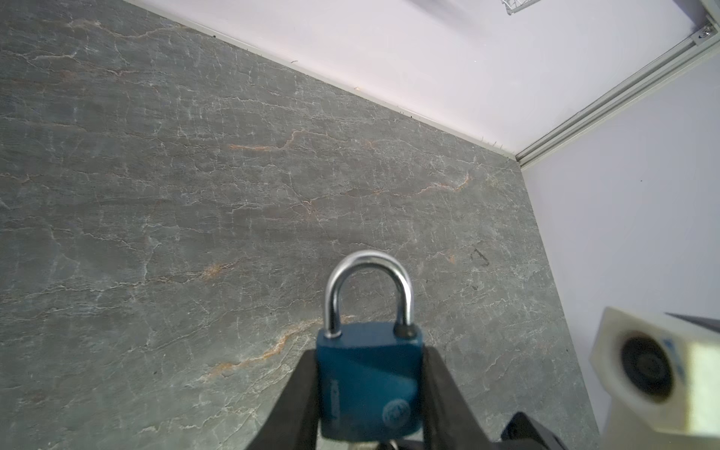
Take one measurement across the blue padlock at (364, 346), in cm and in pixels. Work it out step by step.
True size ~ 3.6 cm
Endpoints: (316, 346), (422, 346)
Size in the image = 422 - 316 = 106 px
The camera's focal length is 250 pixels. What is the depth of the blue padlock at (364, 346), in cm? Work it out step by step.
Distance from the camera = focal length * true size / size in the image = 250 * 3.6 / 106 = 8.5 cm
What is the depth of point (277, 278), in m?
0.33
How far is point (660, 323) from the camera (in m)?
0.09
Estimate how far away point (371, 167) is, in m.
0.47
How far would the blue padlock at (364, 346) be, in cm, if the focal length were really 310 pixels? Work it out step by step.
Distance from the camera = focal length * true size / size in the image = 310 * 3.6 / 106 = 10.5 cm
